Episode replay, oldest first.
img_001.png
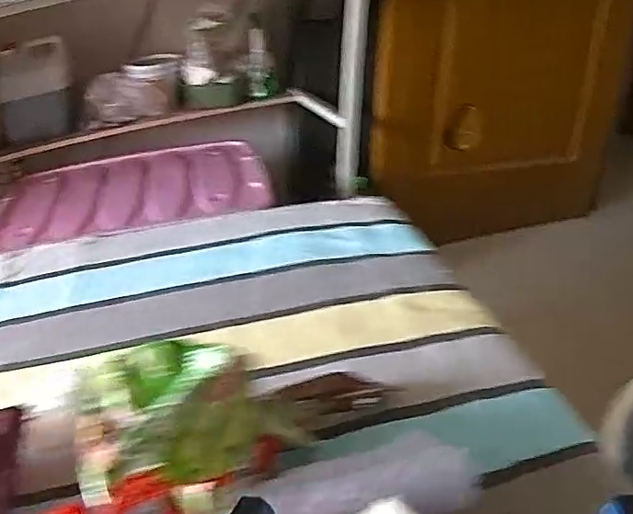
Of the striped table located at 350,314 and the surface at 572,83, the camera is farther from the surface at 572,83.
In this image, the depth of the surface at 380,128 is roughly 1.26 metres.
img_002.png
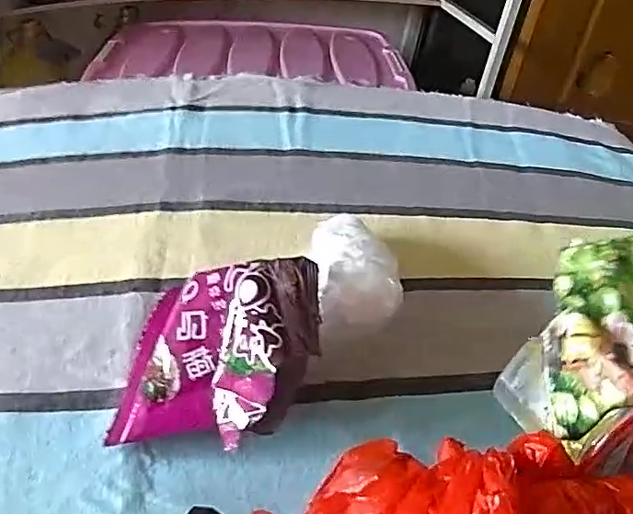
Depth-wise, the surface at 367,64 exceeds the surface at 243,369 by 0.80 metres.
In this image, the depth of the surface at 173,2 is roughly 1.06 metres.
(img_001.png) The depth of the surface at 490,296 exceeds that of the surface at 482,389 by 0.99 metres.
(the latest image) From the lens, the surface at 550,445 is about 0.11 metres away.
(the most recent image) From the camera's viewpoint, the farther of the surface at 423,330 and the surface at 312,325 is the surface at 423,330.
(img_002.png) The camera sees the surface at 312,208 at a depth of 0.26 metres.
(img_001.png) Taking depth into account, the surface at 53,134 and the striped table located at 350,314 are 1.04 metres apart.
